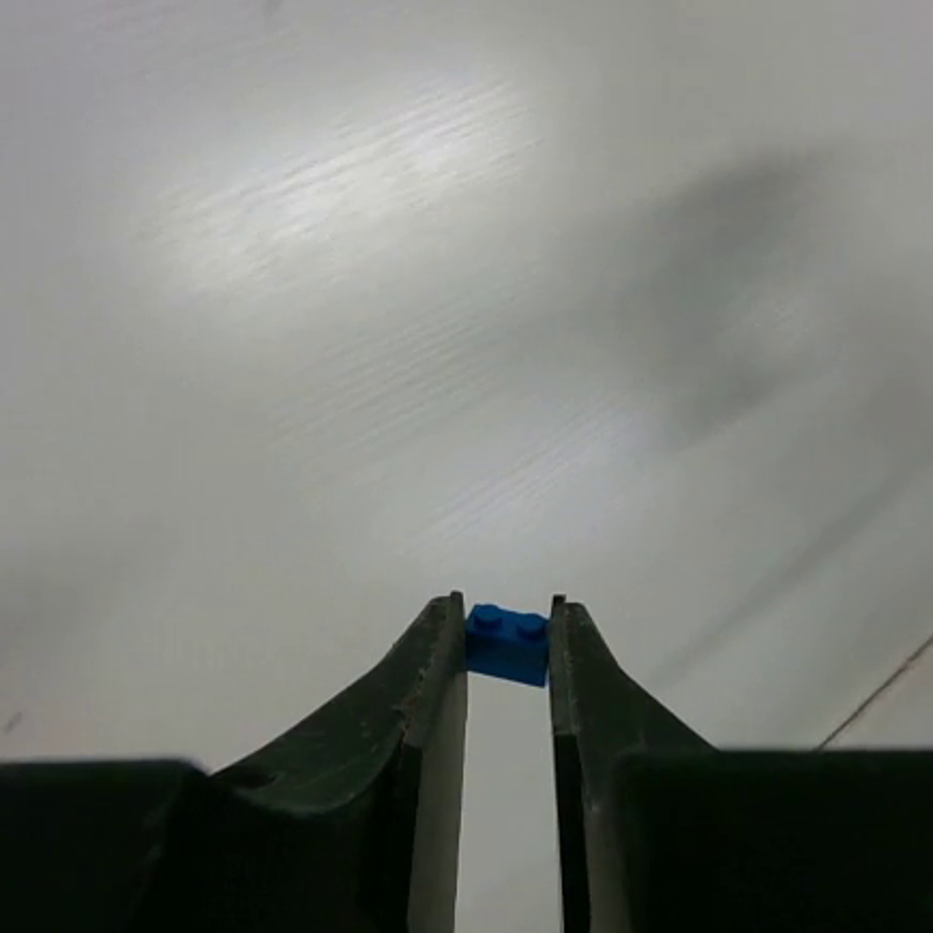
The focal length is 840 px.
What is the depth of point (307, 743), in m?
0.083
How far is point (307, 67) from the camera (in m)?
0.289
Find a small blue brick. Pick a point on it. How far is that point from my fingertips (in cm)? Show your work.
Where the fingertips would meet: at (510, 620), depth ≈ 14.9 cm
Small blue brick: at (505, 642), depth ≈ 13.7 cm
Ahead = object depth - fingertip depth = 13.7 - 14.9 = -1.2 cm
Right of the fingertips ≈ 0.0 cm
Down from the fingertips ≈ 0.2 cm
Total distance = √(ahead² + right² + down²) = √((-1.2)² + 0.0² + 0.2²) = 1.2 cm
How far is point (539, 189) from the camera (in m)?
0.346
